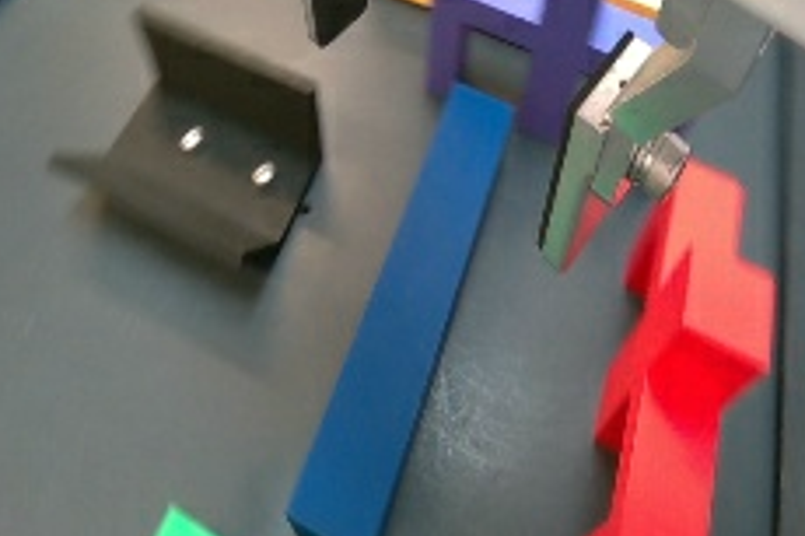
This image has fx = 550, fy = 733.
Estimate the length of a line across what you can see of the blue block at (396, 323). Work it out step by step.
Actual size ≈ 3.7 cm
Edges: (365, 313), (441, 339)
Apparent size = √((441 - 365)² + (339 - 313)²) = 80 px
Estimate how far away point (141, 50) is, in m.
0.375
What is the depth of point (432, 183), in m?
0.293
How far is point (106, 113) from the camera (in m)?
0.352
